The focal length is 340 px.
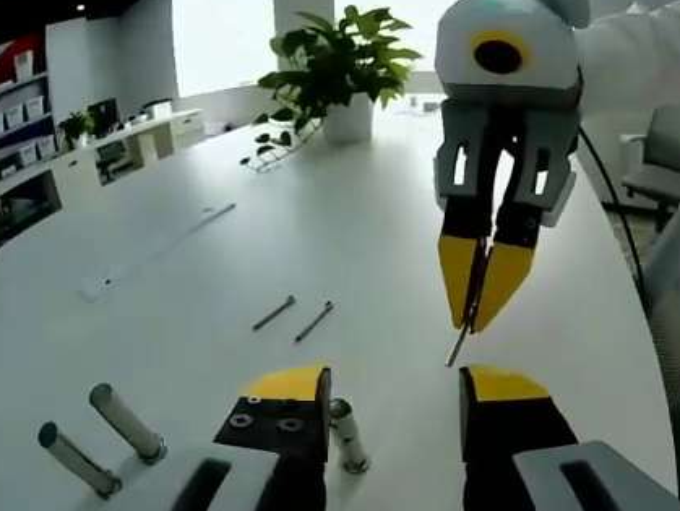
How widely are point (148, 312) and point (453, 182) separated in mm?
326

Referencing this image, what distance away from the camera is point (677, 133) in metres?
1.018

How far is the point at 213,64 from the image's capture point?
10.214 ft

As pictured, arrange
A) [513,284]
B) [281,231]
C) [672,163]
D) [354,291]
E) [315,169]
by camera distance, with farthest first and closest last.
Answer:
[672,163], [315,169], [281,231], [354,291], [513,284]

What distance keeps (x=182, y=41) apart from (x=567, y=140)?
14.402ft

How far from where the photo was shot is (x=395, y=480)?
166mm

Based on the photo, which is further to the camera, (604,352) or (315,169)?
(315,169)

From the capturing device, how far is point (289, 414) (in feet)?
0.286

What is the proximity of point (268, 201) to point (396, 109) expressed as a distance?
3.181 feet

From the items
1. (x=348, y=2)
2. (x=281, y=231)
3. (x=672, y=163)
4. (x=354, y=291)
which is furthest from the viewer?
(x=348, y=2)

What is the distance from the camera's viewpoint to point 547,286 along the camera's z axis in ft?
0.935

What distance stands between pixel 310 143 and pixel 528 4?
2.656 feet

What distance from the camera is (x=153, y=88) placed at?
376.4 centimetres

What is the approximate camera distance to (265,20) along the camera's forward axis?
256.9 centimetres

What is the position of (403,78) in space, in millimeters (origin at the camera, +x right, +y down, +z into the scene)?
(157, -462, 800)

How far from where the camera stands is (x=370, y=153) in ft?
2.404

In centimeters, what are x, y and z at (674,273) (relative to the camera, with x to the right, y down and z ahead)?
(30.8, 2.8, 20.7)

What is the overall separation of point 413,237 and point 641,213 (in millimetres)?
2222

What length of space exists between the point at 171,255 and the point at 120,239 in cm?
15.7

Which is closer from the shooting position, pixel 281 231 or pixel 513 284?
pixel 513 284

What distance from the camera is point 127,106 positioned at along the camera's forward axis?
14.001ft

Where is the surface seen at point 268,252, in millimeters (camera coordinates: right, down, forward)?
(-87, -3, 409)

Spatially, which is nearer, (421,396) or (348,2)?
(421,396)
